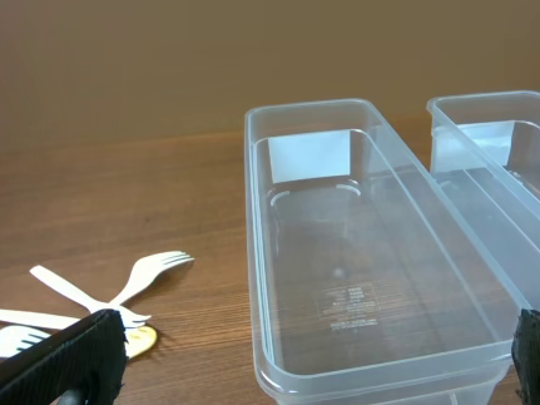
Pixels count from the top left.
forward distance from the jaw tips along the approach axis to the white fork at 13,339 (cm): 14
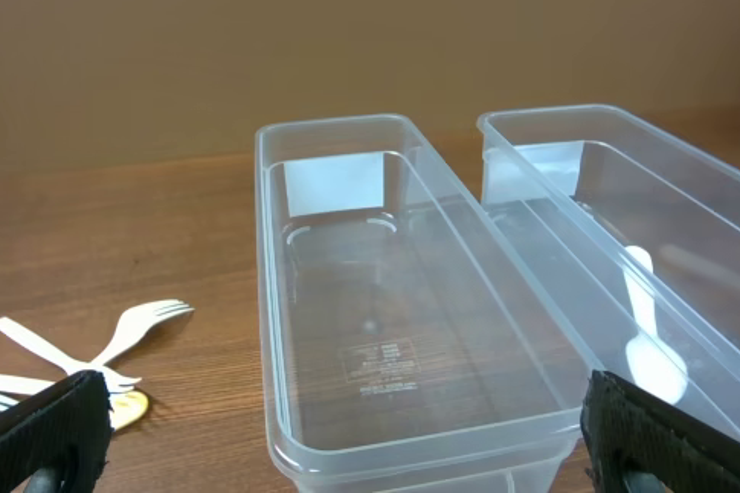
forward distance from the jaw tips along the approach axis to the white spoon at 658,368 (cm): 13
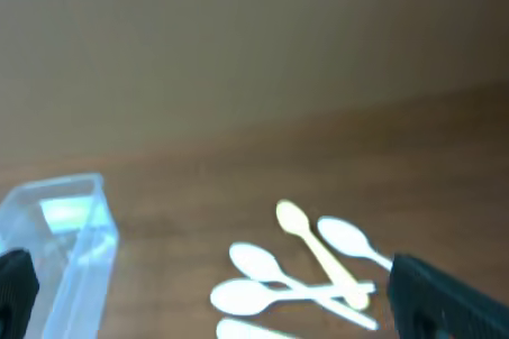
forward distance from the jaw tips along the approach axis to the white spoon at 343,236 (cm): 28
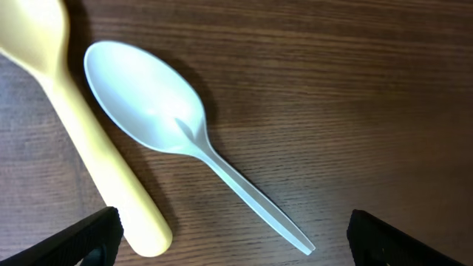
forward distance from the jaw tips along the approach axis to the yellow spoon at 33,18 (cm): 4
